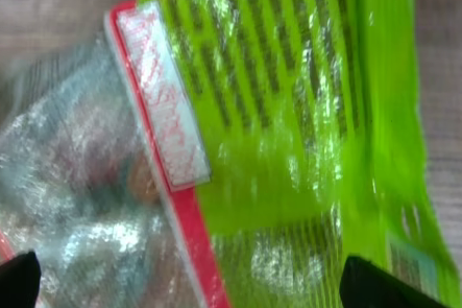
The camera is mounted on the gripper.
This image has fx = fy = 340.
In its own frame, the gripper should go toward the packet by 0.1 centimetres to the right and 2.5 centimetres up.
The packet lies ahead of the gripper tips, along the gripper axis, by 1.4 centimetres.
